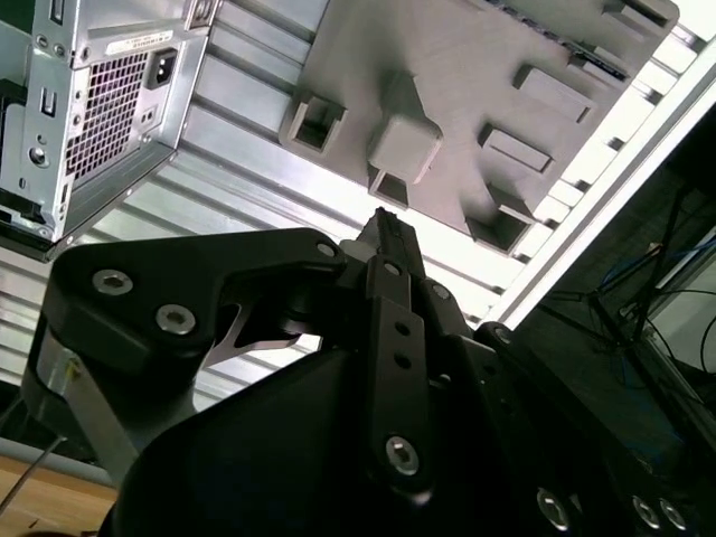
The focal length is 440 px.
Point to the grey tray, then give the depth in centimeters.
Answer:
[448,66], 31.7 centimeters

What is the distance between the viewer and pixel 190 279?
0.084 meters

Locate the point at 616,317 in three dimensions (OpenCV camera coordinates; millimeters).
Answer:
(842, 166, 1422)

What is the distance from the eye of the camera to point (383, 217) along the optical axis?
156 mm

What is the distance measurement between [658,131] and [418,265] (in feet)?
1.039

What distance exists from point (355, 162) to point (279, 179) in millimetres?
67

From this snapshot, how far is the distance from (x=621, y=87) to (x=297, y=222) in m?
0.267

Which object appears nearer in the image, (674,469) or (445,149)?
(445,149)

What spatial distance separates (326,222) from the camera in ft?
1.295

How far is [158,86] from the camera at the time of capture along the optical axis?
0.296 m

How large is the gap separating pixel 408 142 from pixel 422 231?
193 millimetres

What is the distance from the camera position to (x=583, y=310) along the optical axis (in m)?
1.377

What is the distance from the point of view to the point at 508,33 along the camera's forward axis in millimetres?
304

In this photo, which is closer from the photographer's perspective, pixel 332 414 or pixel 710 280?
pixel 332 414

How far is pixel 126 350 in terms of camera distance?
69mm

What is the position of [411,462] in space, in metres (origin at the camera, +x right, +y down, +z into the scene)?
(0.008, 0.029, 0.064)

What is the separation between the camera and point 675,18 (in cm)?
28.0

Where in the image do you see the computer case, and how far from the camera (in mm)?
(101, 101), 238 mm

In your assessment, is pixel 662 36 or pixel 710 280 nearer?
pixel 662 36
